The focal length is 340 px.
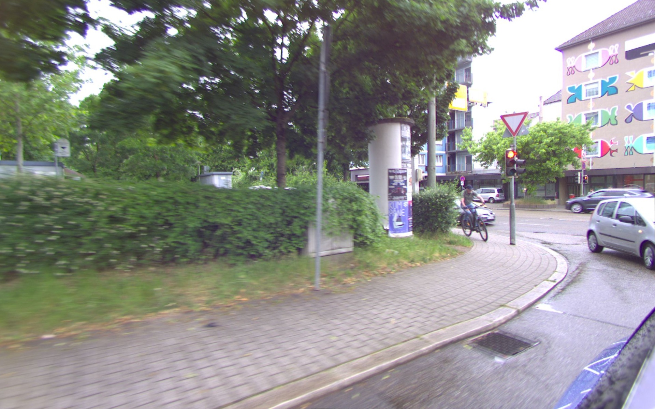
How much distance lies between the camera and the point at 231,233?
6.08 metres

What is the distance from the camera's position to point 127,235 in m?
5.19

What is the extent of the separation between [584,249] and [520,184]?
31.9 metres

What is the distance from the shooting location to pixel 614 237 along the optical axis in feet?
29.3

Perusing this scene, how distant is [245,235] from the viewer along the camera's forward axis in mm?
5870

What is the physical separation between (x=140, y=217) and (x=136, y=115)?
2.67 m

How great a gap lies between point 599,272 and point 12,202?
1028 centimetres

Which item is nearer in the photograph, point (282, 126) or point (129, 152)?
point (282, 126)

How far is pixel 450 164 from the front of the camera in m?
45.4

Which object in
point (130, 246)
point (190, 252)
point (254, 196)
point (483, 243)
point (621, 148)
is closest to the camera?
point (130, 246)

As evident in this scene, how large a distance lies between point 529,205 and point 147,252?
3256 centimetres

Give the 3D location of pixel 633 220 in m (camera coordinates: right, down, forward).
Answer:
(7.50, 0.45, 8.18)

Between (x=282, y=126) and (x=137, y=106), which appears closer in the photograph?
(x=137, y=106)

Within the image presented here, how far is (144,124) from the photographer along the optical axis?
6923mm

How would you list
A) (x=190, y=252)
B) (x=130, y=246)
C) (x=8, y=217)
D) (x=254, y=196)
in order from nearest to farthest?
(x=8, y=217) → (x=130, y=246) → (x=190, y=252) → (x=254, y=196)

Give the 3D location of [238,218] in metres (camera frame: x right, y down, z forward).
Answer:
(-1.48, 0.30, 5.89)

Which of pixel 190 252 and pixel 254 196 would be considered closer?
pixel 190 252

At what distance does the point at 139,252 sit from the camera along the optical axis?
17.7ft

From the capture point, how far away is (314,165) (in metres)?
22.4

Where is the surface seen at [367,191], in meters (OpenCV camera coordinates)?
(1.05, -0.21, 7.95)

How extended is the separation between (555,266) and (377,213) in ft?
13.5

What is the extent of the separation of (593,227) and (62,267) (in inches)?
504

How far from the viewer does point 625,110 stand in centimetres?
3084
